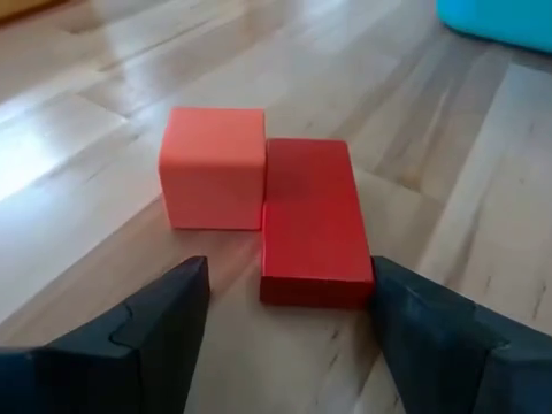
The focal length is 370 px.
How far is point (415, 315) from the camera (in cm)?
7.9
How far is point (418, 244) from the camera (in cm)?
11.6
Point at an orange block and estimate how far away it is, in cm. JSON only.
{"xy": [212, 153], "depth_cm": 10.1}
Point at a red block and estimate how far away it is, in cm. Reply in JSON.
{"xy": [316, 263], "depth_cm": 9.6}
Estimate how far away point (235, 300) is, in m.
0.101
